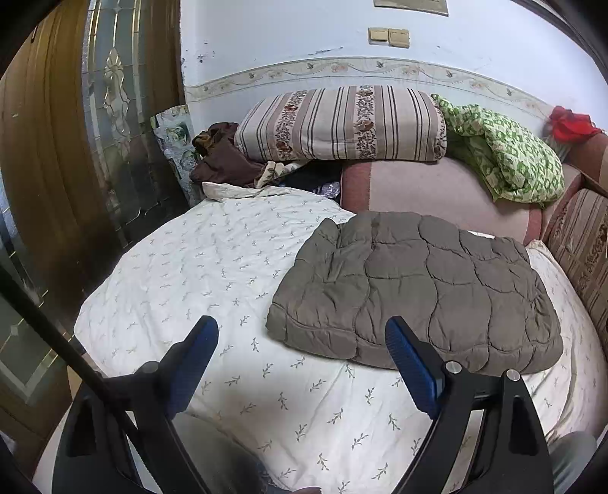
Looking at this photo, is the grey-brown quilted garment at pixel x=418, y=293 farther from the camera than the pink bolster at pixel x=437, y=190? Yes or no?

no

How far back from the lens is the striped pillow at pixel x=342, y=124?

approx. 66.5 cm

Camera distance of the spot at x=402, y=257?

approx. 33.5 cm

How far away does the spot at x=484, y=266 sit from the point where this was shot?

approx. 31.3 cm

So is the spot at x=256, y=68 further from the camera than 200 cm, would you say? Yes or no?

no

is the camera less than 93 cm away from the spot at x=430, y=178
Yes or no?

yes

